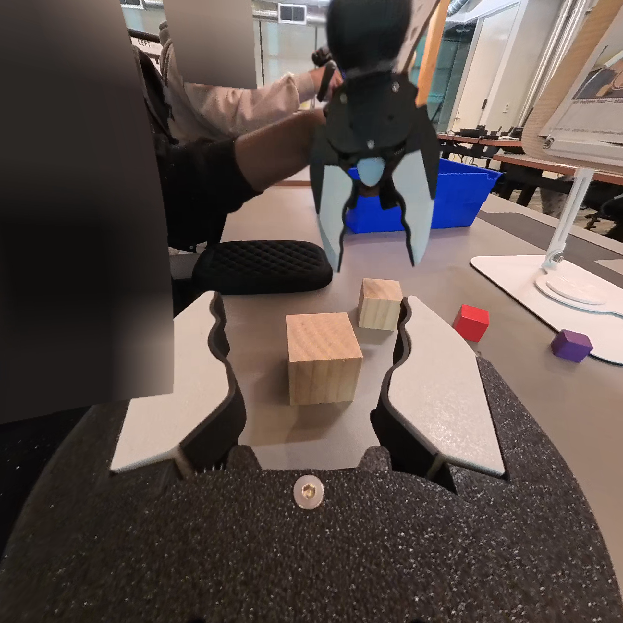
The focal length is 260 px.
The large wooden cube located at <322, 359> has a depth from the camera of 17.3 centimetres.
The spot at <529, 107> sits 444.6 centimetres from the camera.
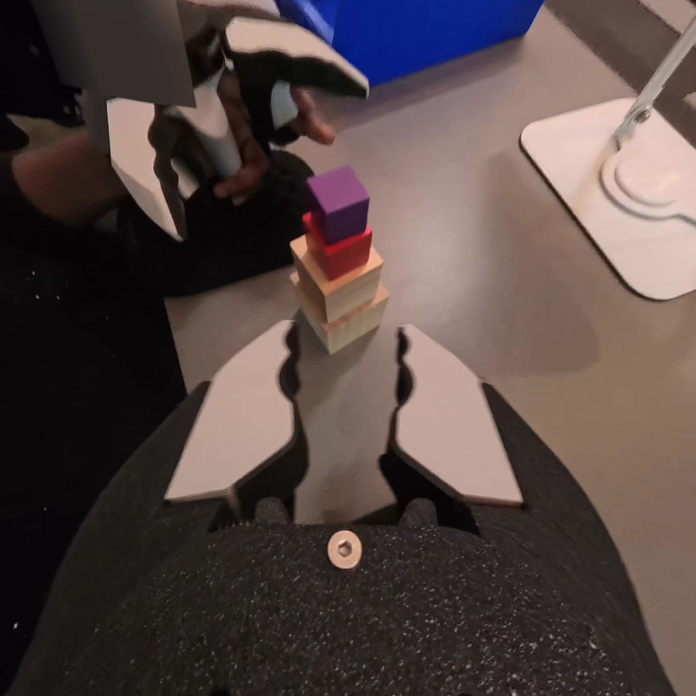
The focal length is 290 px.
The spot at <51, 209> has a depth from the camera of 26.2 centimetres.
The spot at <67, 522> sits 18.7 centimetres from the camera.
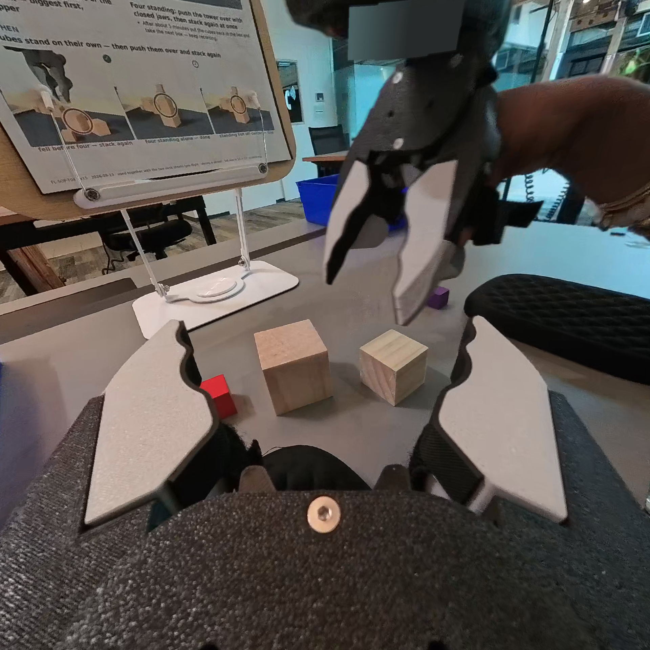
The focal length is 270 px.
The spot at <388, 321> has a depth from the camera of 32.0 centimetres.
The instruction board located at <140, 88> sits 28.6 centimetres from the camera.
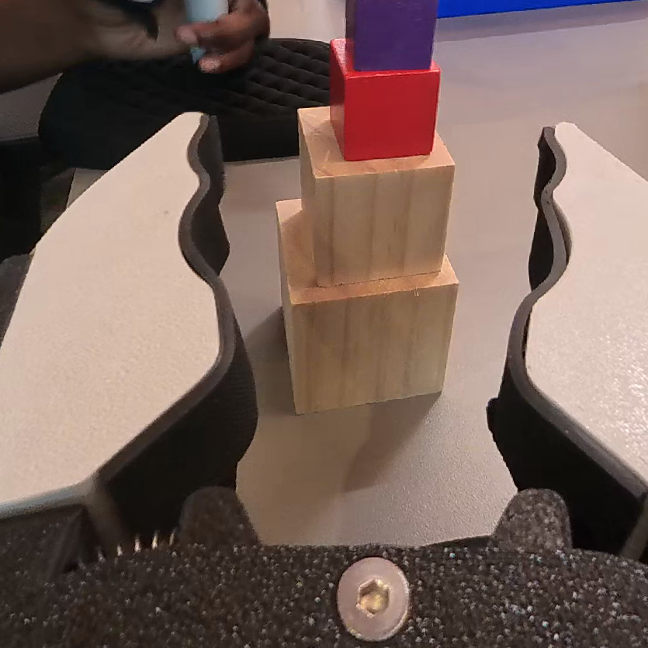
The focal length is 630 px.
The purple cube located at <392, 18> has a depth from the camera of 13.5 centimetres.
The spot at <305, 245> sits 19.7 centimetres from the camera.
